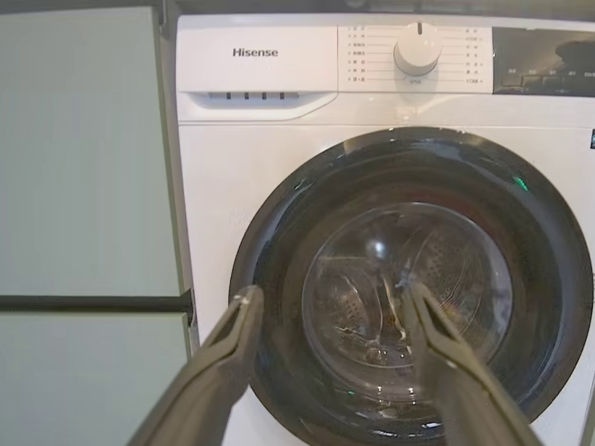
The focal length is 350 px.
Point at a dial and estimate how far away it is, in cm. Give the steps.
Pixel: (419, 45)
Edges: (397, 42), (439, 56)
Apparent size = √((439 - 397)² + (56 - 42)²) = 44 px
Actual size ≈ 5.4 cm
Depth = focal length × actual size / apparent size = 350 × 5.4 / 44 = 43.0 cm
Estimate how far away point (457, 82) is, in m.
0.44
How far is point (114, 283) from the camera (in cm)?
49.0
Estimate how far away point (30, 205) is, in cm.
46.0
